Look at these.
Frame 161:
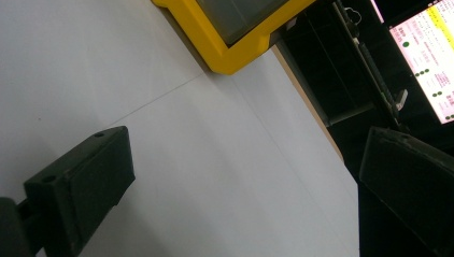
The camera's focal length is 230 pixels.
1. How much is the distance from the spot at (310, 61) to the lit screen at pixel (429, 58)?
Approximately 61.2 cm.
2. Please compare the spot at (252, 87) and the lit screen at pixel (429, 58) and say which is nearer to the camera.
The spot at (252, 87).
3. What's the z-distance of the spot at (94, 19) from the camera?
Approximately 13.5 cm.
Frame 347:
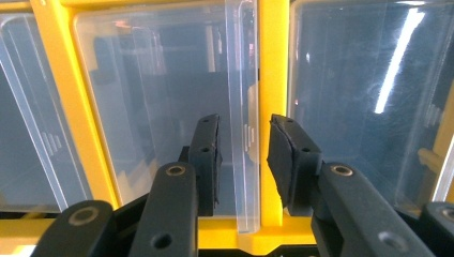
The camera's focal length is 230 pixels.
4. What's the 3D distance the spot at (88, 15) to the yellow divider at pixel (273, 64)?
Approximately 7.8 cm.
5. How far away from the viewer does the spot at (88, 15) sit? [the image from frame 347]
Approximately 9.2 cm.
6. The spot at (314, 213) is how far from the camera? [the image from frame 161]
Approximately 24.3 cm.
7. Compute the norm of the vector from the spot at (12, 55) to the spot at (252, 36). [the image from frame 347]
Approximately 10.5 cm.
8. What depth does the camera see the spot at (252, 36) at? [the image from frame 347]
Approximately 9.1 cm.
